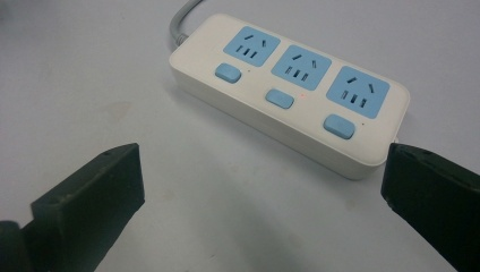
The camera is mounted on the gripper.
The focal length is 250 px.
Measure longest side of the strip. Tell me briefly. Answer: About 0.165 meters, I think.
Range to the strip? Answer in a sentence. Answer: Its depth is about 0.168 meters.
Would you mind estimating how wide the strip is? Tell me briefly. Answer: Roughly 0.072 meters.
